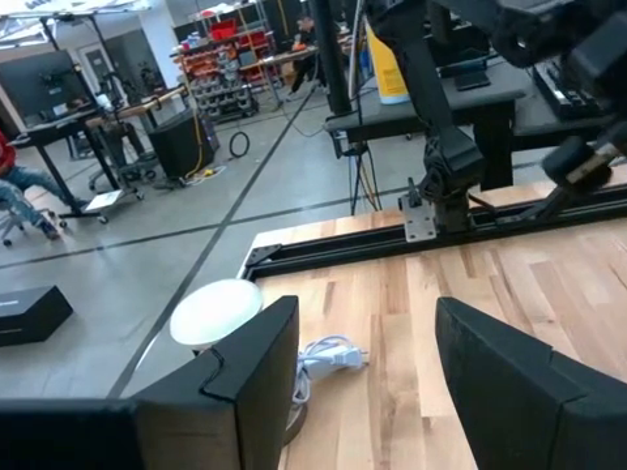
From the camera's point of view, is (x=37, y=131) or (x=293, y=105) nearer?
(x=37, y=131)

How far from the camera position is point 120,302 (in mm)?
2665

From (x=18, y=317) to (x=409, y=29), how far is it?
108.25 inches

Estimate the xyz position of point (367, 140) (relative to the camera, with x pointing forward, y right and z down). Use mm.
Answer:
(1031, 133, -231)

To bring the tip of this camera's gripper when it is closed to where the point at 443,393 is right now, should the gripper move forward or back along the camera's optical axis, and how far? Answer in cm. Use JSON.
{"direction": "forward", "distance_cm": 34.4}

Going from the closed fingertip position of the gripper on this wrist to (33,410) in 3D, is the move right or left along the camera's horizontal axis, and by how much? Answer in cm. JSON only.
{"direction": "left", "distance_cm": 3.8}

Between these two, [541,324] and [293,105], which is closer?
[541,324]

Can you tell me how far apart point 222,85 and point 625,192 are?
5.29 m

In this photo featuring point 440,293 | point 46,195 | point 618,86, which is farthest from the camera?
point 46,195

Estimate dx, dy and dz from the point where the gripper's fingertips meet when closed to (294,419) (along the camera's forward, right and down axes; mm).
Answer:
(354, -35, 183)

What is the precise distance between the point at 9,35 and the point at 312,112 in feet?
11.21

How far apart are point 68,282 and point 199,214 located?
1.08m

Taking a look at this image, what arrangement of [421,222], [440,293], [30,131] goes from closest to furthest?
[440,293] → [421,222] → [30,131]

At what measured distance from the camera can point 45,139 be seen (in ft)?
11.88

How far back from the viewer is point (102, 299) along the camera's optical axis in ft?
9.01

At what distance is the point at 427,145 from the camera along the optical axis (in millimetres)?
655

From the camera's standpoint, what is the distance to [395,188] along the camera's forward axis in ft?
9.71

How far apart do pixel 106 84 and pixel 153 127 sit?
66.7 centimetres

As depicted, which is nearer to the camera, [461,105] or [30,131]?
[461,105]

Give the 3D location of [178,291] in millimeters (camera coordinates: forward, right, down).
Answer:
(2582, -814, 344)

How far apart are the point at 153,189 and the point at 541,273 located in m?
4.46

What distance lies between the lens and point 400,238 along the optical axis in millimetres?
749

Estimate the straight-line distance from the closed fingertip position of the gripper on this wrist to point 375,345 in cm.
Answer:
46.1

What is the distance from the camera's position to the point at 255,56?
529.1 centimetres

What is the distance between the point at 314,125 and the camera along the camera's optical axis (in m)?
5.03

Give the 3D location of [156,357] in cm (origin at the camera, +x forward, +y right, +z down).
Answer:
(206.1, -75.9, 59.1)

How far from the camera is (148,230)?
3570 mm
